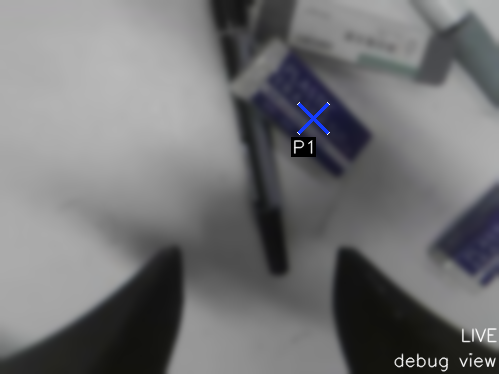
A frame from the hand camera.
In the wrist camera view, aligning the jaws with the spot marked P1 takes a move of 0.018 m to the right and 0.048 m up.
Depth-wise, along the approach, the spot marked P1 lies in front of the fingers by 0.021 m.
